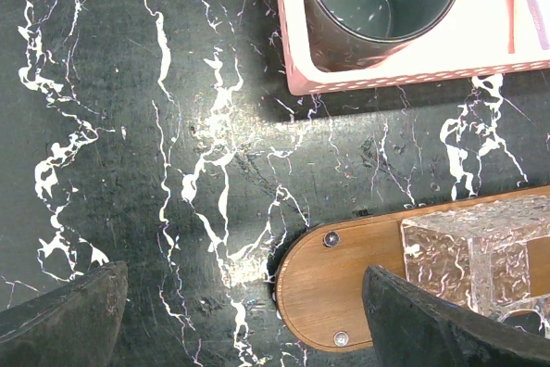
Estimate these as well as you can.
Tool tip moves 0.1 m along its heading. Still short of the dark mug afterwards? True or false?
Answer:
True.
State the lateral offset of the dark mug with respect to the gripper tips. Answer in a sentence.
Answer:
The lateral shift required before the jaws line up with the dark mug is 0.104 m right.
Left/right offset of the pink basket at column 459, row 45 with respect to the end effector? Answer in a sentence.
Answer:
The left/right displacement of the pink basket relative to the tool tip is 0.170 m right.
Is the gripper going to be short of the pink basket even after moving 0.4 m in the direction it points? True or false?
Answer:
False.
